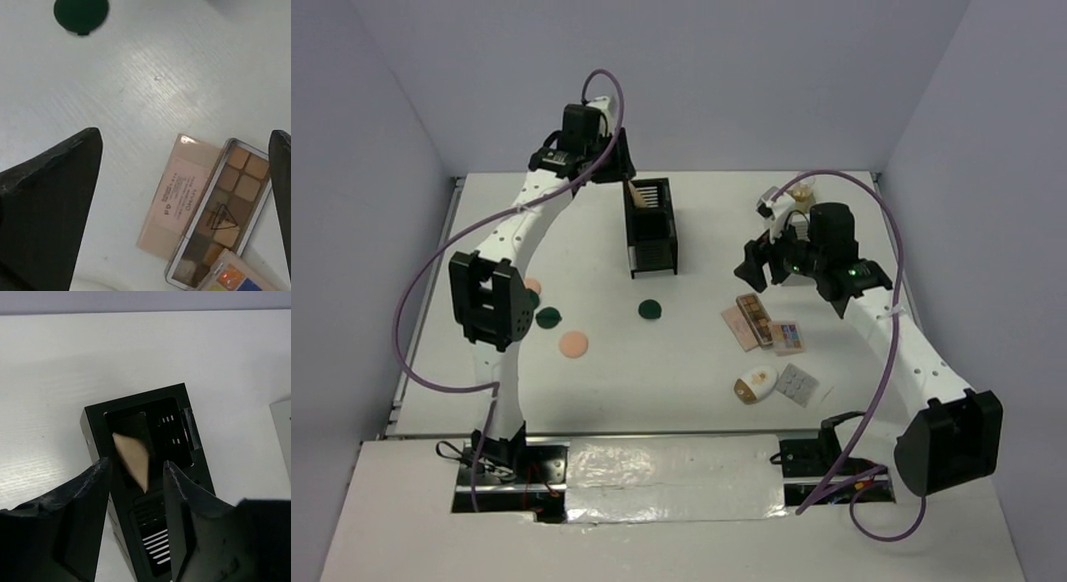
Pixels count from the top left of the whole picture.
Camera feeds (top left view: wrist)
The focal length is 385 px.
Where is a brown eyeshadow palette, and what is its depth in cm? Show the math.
Location: (234, 195)
Opposite edges: (188, 289), (257, 148)
Size in the image = √((257 − 188)² + (289 − 148)²) = 157 px
Actual size ≈ 12.8 cm
Distance from the camera = focal length × actual size ÷ size in the image = 385 × 12.8 ÷ 157 = 31.4 cm
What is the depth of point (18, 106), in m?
0.367
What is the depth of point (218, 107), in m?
0.354
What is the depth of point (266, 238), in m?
0.329
